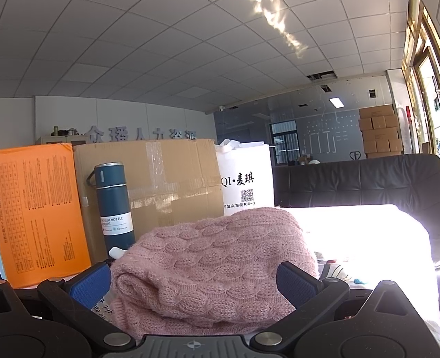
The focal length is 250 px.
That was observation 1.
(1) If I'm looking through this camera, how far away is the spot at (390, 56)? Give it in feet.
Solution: 10.4
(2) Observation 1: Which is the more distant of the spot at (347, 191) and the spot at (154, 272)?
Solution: spot at (347, 191)
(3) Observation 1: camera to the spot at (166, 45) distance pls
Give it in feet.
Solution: 9.3
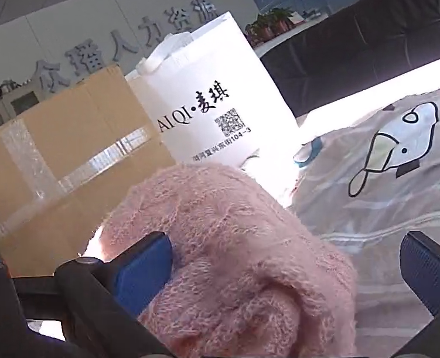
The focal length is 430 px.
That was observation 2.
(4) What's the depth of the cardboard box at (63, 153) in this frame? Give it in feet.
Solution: 2.0
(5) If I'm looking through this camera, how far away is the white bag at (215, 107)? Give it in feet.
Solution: 2.5
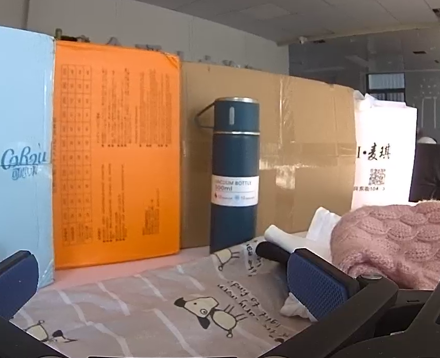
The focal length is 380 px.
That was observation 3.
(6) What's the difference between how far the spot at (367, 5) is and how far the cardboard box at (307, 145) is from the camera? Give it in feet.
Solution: 11.0
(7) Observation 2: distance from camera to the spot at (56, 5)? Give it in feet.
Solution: 13.7
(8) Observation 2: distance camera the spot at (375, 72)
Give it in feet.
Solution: 5.4
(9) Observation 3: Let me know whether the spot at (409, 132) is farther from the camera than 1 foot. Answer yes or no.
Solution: Yes.
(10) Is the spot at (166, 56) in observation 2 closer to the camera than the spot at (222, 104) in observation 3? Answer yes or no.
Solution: No.
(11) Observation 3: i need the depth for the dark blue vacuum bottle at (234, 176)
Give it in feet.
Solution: 1.6
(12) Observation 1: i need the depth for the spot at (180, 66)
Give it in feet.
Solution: 11.4
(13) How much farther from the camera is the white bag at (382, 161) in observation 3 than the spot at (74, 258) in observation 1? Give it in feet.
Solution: 1.3
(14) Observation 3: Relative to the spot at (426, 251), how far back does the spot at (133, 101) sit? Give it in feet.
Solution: 0.7
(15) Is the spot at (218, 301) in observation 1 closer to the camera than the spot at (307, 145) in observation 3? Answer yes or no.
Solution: Yes.
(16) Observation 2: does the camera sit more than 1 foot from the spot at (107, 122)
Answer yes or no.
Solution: Yes.
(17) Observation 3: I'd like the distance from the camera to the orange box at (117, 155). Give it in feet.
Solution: 1.5
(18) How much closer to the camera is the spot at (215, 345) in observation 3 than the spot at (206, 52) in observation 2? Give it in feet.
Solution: 1.5
